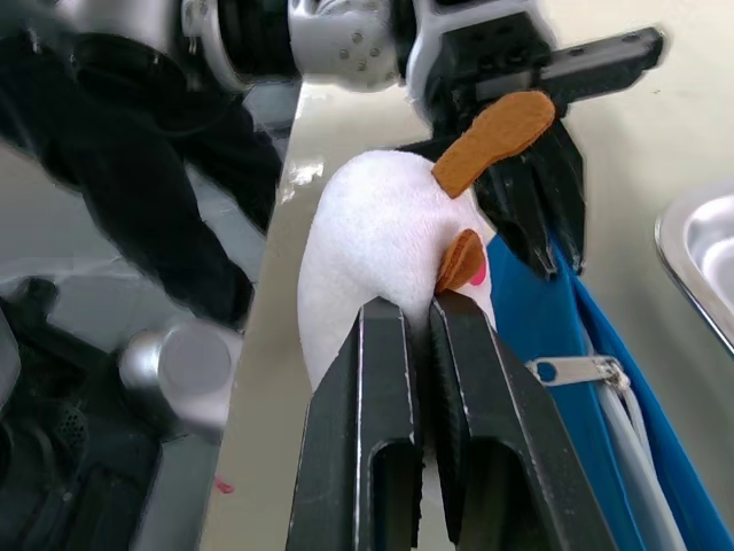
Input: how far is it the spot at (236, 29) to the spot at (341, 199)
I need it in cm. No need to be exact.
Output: Estimated: 19 cm.
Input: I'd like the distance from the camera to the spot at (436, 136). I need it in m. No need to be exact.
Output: The depth is 0.18 m.
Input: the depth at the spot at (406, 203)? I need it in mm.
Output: It's 95 mm away.
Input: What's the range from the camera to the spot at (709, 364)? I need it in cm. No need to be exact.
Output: Depth: 18 cm.
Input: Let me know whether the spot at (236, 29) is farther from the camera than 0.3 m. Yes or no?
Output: No
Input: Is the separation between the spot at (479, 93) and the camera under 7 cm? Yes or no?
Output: No
